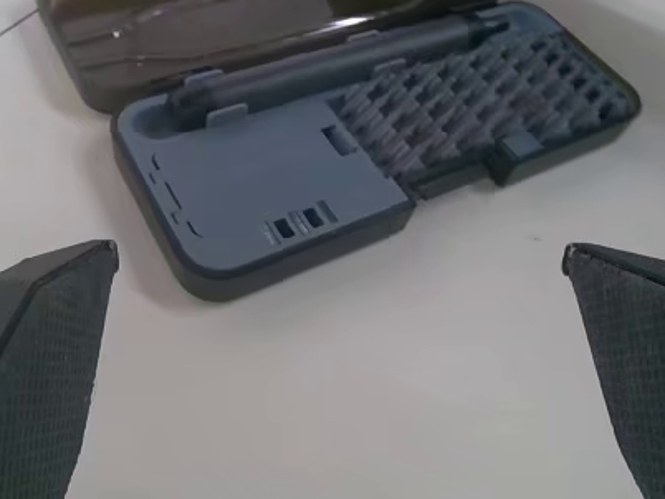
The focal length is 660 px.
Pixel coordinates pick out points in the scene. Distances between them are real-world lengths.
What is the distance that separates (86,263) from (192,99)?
13.4 centimetres

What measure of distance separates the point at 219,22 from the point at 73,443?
0.723ft

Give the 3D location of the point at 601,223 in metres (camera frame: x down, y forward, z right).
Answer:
(-0.010, 0.243, 0.097)

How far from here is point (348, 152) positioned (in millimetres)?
219

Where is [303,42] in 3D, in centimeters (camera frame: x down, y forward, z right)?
(-8.3, 25.7, -1.2)

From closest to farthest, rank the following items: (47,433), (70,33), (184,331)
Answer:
(47,433)
(184,331)
(70,33)

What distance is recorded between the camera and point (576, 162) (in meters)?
0.26

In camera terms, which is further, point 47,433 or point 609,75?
point 609,75

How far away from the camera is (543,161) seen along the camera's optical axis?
9.69 inches

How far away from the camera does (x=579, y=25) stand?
317 millimetres

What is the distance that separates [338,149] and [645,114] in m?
0.15

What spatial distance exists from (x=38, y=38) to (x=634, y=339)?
0.24 metres

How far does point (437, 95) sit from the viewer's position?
0.24 metres

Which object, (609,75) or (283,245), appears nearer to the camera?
(283,245)

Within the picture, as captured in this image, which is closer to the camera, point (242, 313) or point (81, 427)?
point (81, 427)

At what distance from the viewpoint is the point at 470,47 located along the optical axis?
0.864 feet

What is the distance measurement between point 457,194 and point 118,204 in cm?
11.8

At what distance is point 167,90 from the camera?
0.22 metres

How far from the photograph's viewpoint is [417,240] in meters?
0.22

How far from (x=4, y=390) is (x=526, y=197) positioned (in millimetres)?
211

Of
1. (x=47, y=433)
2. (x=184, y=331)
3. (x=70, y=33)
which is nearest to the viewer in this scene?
(x=47, y=433)

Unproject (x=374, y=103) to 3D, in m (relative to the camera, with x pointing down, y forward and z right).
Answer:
(-0.052, 0.231, 0.015)

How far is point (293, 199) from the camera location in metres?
0.20
